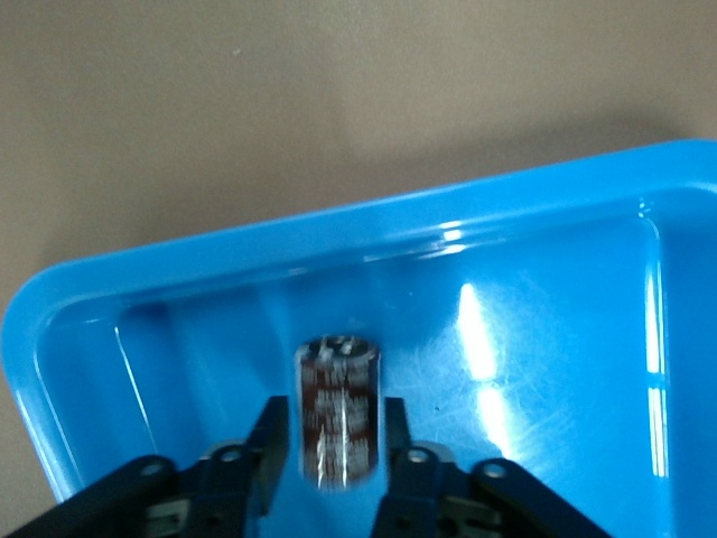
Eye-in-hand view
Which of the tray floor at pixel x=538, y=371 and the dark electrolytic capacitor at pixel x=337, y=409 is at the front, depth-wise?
The dark electrolytic capacitor.
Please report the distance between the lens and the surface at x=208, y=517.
0.086m.
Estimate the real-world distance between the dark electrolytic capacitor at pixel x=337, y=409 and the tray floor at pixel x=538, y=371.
0.085m.
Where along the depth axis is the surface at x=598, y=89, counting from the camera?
0.149m.
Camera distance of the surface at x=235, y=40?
0.150m.
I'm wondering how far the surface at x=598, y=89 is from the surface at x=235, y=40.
0.127m.
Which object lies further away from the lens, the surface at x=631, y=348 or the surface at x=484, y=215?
The surface at x=631, y=348.
